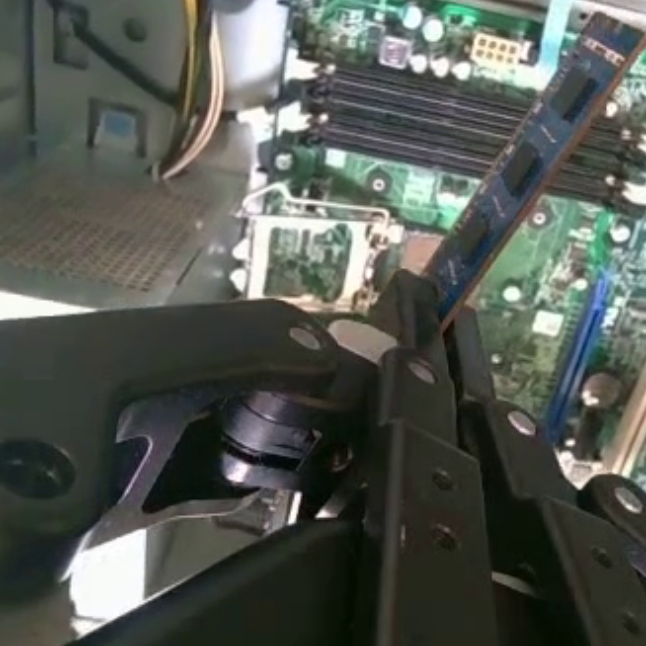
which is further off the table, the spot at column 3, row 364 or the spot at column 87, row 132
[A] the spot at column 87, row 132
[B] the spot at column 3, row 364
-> [B] the spot at column 3, row 364
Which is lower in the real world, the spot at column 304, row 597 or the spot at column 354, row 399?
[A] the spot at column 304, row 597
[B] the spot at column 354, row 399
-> [B] the spot at column 354, row 399
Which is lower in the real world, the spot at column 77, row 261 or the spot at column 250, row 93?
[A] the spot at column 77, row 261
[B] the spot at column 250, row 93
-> [B] the spot at column 250, row 93
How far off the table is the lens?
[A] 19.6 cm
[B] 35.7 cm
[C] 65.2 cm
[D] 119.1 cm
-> [B] 35.7 cm
